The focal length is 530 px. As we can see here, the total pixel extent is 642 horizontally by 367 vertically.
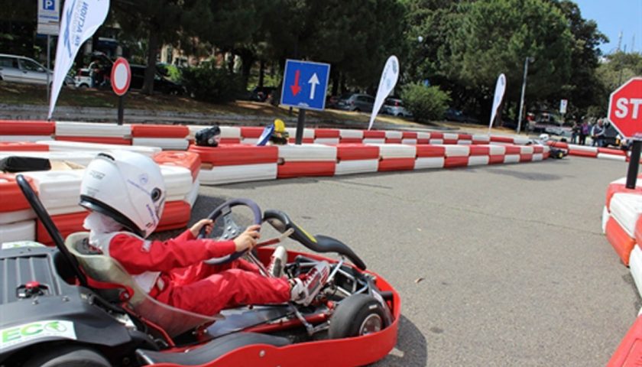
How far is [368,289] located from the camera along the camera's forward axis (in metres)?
3.29

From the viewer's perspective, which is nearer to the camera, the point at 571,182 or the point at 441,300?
the point at 441,300

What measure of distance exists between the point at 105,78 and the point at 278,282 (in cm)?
2495

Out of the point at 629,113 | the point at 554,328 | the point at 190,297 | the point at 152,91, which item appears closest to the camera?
the point at 190,297

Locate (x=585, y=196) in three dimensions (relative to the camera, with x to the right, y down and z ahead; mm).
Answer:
(4857, 245, 9797)

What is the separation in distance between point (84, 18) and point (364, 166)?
5326mm

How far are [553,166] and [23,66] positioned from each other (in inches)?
778

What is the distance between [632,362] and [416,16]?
52.7 m

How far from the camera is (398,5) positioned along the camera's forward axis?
32125 millimetres

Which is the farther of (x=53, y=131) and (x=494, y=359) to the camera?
(x=53, y=131)

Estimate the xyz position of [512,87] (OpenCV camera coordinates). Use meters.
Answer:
(14.50, -7.27, 40.47)

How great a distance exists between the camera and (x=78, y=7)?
8367mm

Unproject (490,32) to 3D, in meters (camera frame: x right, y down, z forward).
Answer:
(12.68, -11.30, 40.00)

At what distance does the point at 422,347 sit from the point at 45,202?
9.51 feet

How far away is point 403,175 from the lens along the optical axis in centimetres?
1040

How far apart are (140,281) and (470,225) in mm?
4749

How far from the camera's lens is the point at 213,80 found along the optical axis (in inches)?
984

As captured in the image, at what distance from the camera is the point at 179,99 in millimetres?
24094

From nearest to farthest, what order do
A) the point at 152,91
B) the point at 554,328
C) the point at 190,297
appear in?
the point at 190,297, the point at 554,328, the point at 152,91

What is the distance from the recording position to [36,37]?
36500 millimetres

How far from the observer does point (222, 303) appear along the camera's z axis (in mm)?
2795

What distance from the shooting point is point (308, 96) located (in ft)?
31.5

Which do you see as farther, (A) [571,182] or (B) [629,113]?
(A) [571,182]
